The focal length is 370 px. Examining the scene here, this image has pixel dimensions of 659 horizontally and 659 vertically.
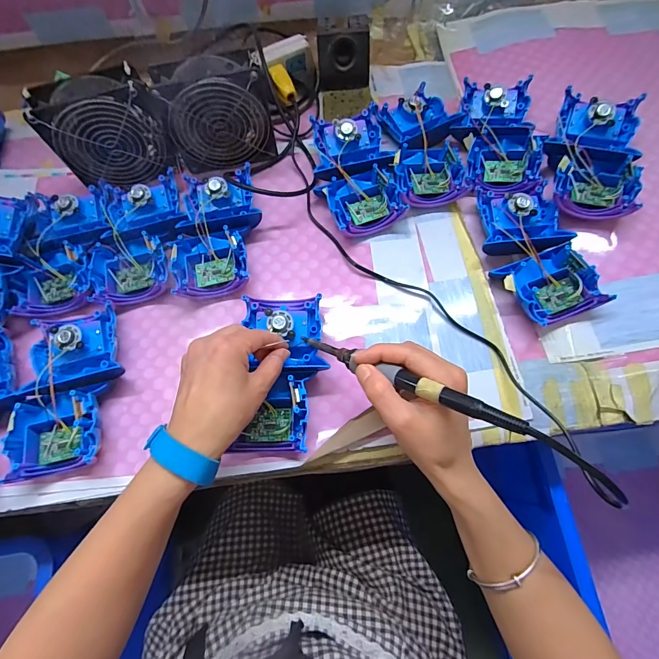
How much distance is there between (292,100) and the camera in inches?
19.82

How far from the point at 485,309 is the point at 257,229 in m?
0.280

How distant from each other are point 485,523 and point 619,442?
2.283 feet

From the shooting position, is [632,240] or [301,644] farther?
[632,240]

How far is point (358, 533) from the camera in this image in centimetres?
48.9

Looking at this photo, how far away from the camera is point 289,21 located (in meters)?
0.559

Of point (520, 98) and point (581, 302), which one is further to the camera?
point (520, 98)

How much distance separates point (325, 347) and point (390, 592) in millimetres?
314

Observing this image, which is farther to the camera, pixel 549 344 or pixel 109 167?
pixel 109 167

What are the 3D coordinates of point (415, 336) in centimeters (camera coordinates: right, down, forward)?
(9.3, 0.7, 39.8)

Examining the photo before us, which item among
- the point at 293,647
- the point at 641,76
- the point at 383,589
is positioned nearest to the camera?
the point at 293,647

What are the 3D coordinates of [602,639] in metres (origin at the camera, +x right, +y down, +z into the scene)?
(0.207, 0.235, 0.280)

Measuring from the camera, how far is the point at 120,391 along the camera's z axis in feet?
1.266

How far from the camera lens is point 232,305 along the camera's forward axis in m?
0.417

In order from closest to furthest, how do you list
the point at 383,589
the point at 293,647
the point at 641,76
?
the point at 293,647 < the point at 383,589 < the point at 641,76

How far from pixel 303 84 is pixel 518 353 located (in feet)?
1.514

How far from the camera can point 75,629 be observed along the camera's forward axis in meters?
0.238

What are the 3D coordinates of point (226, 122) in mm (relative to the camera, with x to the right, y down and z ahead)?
(-121, -243, 434)

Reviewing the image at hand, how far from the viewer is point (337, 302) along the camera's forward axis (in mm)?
416

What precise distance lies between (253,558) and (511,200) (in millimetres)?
562

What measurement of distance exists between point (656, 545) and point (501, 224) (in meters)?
0.747

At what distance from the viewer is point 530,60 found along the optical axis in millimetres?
519

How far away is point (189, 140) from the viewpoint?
0.449 m
